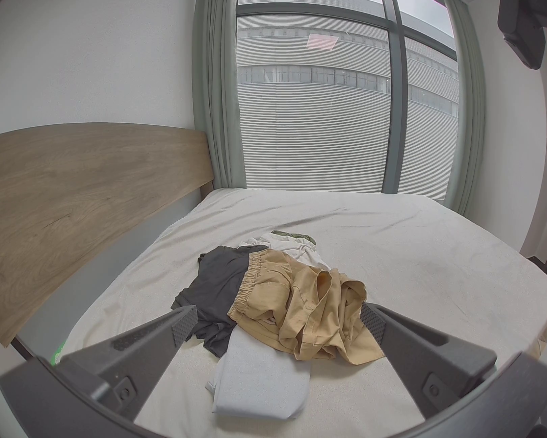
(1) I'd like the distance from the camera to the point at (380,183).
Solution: approx. 154 centimeters
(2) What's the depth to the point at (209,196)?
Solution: approx. 121 centimeters
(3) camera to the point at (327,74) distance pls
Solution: approx. 119 centimeters
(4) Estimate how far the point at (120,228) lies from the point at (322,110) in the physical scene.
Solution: approx. 158 centimeters
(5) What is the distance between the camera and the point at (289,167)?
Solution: approx. 150 centimeters
